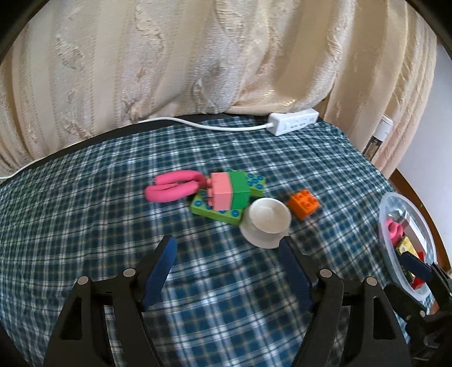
Any idea how wide the white cup is? Answer in a sentence.
The physical width of the white cup comes out to 56 mm.
From this vantage point, how far off is the woven plaid tablecloth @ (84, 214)? Answer in a sentence.
The camera depth at the woven plaid tablecloth is 188 mm.
Does the orange brick or the curtain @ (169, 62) sit farther from the camera? Answer in a sentence.
Between the orange brick and the curtain, the object deeper in the scene is the curtain.
